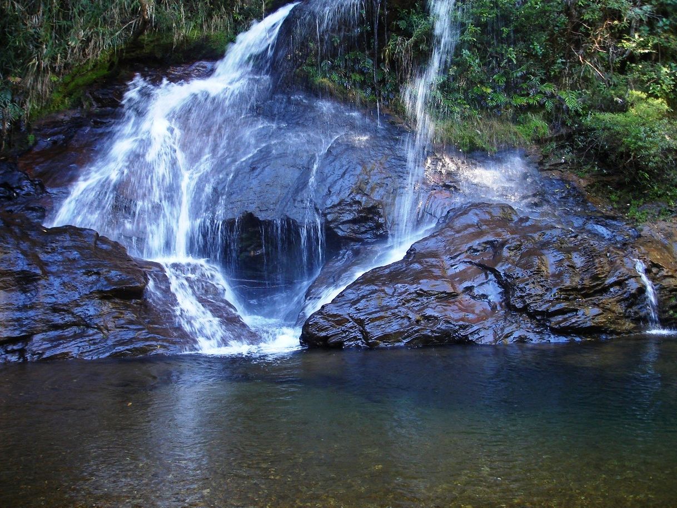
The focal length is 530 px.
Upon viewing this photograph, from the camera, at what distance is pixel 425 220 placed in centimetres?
1045

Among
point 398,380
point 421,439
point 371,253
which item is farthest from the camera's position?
point 371,253

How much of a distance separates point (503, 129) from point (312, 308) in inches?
270

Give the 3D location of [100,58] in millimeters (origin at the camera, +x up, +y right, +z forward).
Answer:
(4610, -5606, 12578)

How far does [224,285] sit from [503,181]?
20.4 ft

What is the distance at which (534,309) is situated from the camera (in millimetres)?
7785

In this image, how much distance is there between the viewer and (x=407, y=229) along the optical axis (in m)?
10.3

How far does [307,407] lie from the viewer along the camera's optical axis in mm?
4531

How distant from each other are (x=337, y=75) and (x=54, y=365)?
9424 millimetres

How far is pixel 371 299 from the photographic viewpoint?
25.7ft

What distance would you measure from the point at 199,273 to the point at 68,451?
5909mm

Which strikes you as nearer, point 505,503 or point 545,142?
point 505,503

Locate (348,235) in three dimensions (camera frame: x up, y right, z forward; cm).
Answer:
(34, 20, 1013)

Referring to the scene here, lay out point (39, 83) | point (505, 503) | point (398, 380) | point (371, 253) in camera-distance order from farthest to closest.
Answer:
point (39, 83), point (371, 253), point (398, 380), point (505, 503)

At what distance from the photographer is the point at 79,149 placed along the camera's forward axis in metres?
11.3

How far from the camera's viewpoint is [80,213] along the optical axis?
1001 centimetres

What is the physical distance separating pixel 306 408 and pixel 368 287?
365 cm

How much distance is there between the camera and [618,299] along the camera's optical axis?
26.6ft

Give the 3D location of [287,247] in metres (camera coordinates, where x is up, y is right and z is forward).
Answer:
(0.12, -0.96, 10.09)

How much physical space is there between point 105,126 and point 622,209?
11.2 metres

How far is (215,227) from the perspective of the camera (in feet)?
33.1

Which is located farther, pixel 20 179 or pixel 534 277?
pixel 20 179
